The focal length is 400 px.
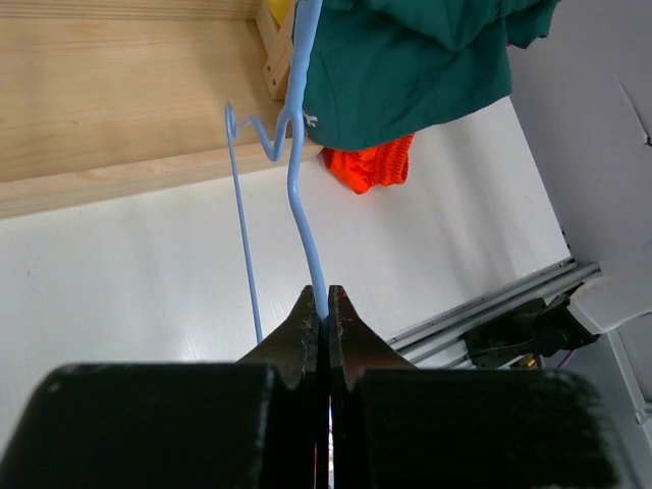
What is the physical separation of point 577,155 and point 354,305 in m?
0.597

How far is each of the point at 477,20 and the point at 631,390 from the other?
0.763m

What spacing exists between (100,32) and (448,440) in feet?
1.947

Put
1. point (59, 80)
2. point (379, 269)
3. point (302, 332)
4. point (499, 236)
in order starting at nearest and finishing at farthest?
point (302, 332) → point (59, 80) → point (379, 269) → point (499, 236)

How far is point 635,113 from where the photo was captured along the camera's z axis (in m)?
0.703

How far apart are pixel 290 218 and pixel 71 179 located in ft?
0.821

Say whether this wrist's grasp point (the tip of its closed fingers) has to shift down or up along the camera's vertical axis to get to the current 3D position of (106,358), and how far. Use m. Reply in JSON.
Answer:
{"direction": "down", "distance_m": 0.094}

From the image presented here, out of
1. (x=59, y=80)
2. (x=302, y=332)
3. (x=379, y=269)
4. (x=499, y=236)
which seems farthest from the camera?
(x=499, y=236)

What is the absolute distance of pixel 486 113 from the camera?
0.775 meters

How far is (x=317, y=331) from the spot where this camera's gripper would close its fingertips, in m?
0.049

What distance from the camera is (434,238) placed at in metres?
0.639

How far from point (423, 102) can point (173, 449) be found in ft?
1.631

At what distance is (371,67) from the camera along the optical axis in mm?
439

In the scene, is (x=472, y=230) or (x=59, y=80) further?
(x=472, y=230)

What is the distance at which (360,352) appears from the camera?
0.085m

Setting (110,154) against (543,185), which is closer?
(110,154)

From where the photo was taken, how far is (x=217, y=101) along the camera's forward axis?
0.522m

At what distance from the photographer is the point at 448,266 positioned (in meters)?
0.638

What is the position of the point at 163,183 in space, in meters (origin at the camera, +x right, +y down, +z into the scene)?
(-0.189, -0.074, 0.454)

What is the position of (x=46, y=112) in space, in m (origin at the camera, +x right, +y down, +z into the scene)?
(-0.310, -0.149, 0.432)

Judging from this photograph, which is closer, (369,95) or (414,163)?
(369,95)

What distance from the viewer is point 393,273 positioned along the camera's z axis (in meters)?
0.588

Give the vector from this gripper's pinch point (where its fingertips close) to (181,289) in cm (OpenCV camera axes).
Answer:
(-16.5, 2.9, 30.3)

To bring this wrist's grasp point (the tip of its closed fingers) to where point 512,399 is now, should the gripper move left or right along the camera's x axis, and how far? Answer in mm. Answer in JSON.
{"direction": "right", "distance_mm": 17}

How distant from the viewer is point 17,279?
38.7 cm

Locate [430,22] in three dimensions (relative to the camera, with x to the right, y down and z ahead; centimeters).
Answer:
(11.0, -24.5, 42.9)

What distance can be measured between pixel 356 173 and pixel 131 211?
0.290 metres
